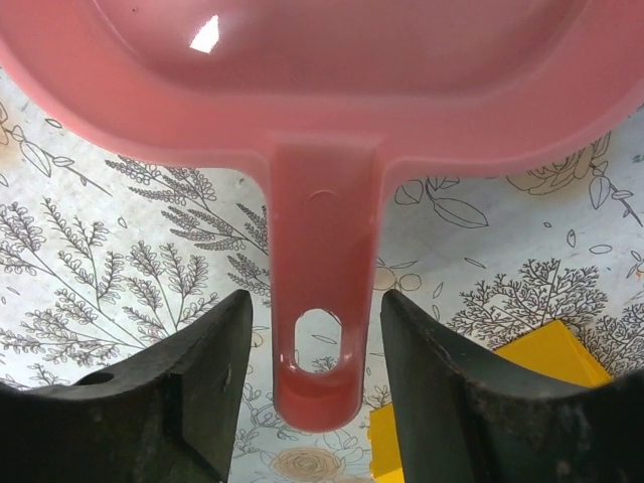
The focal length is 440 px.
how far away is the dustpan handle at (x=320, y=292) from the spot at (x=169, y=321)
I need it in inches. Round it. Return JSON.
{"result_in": 3}
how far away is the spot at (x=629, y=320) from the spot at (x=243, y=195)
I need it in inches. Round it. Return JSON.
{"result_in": 6}
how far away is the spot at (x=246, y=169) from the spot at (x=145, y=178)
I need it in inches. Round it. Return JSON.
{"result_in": 2}
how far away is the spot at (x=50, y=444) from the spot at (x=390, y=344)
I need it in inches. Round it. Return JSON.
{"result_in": 4}
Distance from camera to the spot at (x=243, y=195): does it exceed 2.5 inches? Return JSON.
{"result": true}
